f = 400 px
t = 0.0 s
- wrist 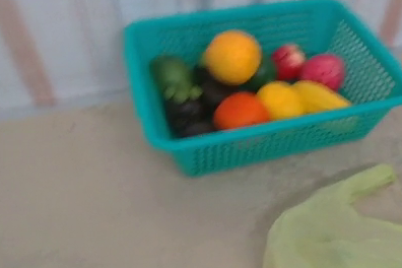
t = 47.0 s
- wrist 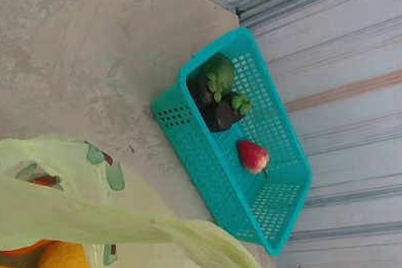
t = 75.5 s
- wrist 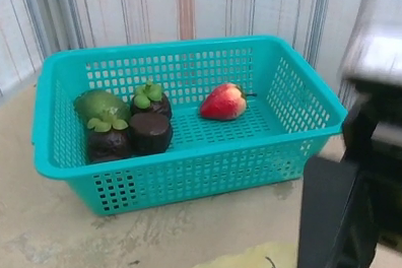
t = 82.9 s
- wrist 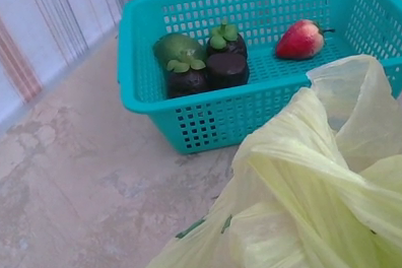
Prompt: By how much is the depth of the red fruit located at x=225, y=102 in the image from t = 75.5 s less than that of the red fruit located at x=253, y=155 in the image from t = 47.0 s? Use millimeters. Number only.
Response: 196

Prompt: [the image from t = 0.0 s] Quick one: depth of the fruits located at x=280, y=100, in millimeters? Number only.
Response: 546

